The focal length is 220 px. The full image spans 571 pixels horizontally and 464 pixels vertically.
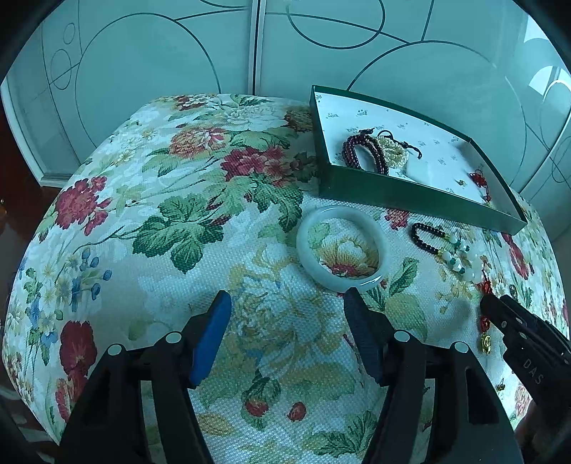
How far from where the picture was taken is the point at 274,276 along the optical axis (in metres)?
0.138

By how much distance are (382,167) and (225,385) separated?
0.745ft

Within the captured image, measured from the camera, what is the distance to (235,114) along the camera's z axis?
25.8cm

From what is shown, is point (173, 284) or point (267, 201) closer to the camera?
point (173, 284)

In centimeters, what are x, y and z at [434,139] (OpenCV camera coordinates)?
(26.1, -17.7, 29.7)

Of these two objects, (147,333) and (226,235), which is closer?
(147,333)

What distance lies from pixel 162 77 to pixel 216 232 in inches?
15.95

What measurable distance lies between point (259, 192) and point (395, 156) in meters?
0.165

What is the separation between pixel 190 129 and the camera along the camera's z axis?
225 millimetres

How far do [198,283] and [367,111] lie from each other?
0.334 m

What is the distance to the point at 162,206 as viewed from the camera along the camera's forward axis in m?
0.160

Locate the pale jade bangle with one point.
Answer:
[342, 247]

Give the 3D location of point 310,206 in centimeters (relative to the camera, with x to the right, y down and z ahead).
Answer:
(1.8, -2.5, 17.3)

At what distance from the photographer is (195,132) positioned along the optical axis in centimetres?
22.0

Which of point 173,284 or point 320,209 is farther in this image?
point 320,209

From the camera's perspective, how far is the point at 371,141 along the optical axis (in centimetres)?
21.7

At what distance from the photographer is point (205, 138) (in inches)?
8.52

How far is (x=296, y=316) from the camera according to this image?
4.93 inches
